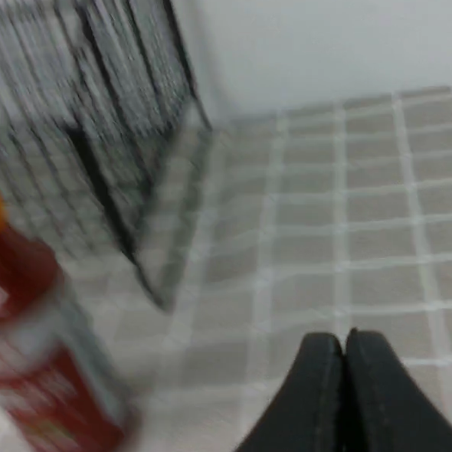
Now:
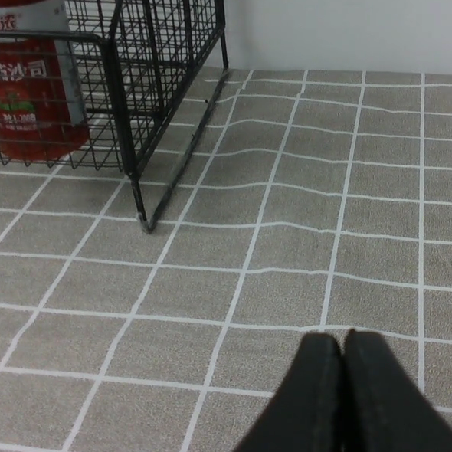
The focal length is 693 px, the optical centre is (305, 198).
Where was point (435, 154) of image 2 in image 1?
[422, 170]
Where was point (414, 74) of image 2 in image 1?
[386, 95]
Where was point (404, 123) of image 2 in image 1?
[387, 145]
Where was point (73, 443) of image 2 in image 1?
out of view
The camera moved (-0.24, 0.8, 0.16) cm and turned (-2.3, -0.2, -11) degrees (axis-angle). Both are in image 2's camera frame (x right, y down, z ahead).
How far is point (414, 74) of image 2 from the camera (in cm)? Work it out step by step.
Match in image 1: (386, 95)
Lens distortion: small
Without the rotation = (386, 95) rotated by (2.3, 0.2, 11) degrees = (410, 84)
Parallax in y = 84 - 74 = 10 px
Pixels from centre = 84 - 198 = -114 px
Depth = (focal length * move down - pixels from centre * move ahead) / parallax = (693 * 0.8 - (-114) * 0.16) / 10 = (554.4 - (-18.24)) / 10 = 572.64 / 10 = 57.3 cm
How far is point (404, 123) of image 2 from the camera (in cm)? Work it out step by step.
Match in image 1: (387, 145)
Lens distortion: small
Without the rotation = (387, 145) rotated by (2.3, 0.2, 11) degrees = (401, 134)
Parallax in y = 134 - 123 = 11 px
Pixels from centre = 134 - 198 = -64 px
Depth = (focal length * move down - pixels from centre * move ahead) / parallax = (693 * 0.8 - (-64) * 0.16) / 11 = (554.4 - (-10.24)) / 11 = 564.64 / 11 = 51.3 cm
